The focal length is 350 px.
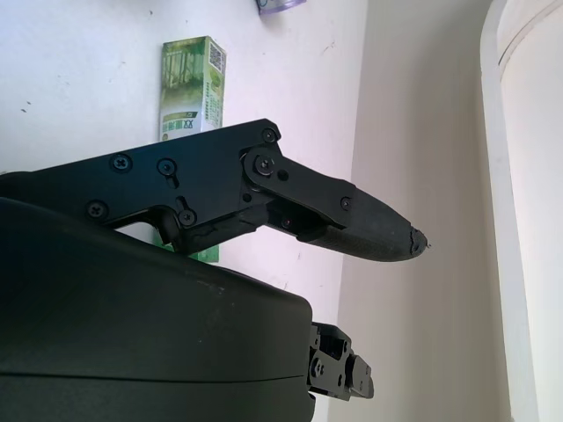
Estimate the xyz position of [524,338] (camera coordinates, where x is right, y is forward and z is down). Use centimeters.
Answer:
(35.7, 51.9, 19.3)

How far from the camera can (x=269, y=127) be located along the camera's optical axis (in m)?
0.093

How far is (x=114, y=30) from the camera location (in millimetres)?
201

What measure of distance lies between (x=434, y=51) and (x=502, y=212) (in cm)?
40.0

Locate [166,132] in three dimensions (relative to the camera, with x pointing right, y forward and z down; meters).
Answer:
(-0.078, 0.219, -0.051)

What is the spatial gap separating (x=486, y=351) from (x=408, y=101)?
1.666ft

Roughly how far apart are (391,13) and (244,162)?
2.886 feet

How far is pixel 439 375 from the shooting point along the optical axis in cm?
59.0

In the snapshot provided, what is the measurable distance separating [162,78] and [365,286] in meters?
0.514

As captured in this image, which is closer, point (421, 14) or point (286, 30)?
point (286, 30)

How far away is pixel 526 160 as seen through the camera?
64.8 cm

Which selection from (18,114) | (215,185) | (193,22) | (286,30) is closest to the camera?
(215,185)

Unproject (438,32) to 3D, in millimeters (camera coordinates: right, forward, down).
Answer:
(339, 776, -406)

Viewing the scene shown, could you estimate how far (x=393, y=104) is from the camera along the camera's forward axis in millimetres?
740

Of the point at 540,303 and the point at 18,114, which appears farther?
the point at 540,303

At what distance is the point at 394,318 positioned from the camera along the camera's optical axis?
0.619 meters

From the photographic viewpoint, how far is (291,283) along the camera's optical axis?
41.2cm

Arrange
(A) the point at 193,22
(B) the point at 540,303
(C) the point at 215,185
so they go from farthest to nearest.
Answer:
(B) the point at 540,303 > (A) the point at 193,22 > (C) the point at 215,185

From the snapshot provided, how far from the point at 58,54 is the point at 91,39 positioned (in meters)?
0.023

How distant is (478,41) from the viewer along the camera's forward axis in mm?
760

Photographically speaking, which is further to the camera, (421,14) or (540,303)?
(421,14)

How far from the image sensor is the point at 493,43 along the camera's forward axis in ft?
2.197

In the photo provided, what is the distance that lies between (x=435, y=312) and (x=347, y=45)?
523 millimetres
